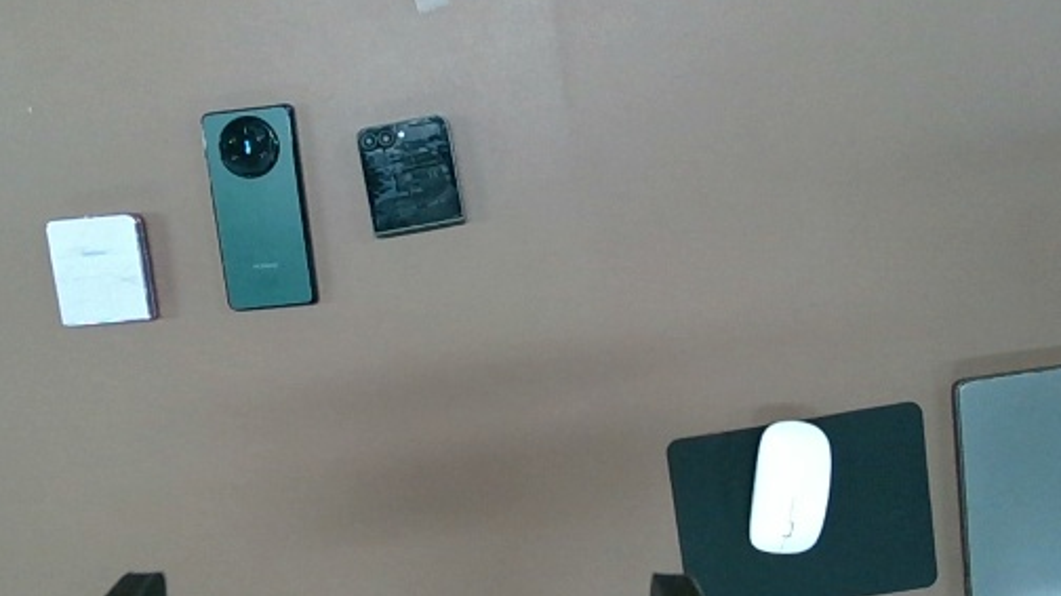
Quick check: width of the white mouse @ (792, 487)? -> I'd put it at 5.7 centimeters.
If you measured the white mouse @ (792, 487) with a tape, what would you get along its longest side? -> Roughly 11.2 centimeters.
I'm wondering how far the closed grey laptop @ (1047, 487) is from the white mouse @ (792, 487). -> About 20.8 centimeters apart.
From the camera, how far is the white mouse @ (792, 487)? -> It's about 64.6 centimeters away.
